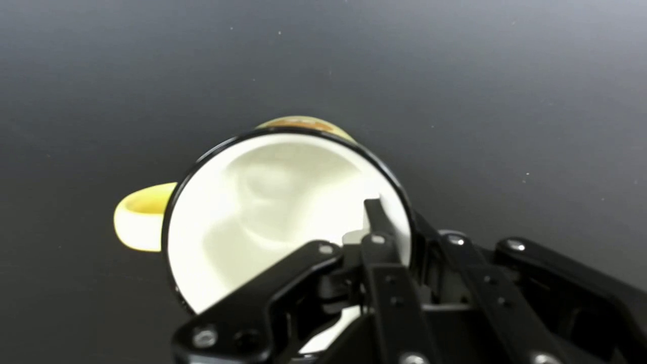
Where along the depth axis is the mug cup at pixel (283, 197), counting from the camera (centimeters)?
19.0 centimeters
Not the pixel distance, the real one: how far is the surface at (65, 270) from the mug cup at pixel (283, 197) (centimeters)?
15.6 centimeters
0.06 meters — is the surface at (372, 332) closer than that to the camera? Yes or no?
no
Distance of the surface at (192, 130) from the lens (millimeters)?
210 millimeters
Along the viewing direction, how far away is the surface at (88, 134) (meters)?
0.208 meters
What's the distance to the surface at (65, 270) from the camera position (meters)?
0.233 meters
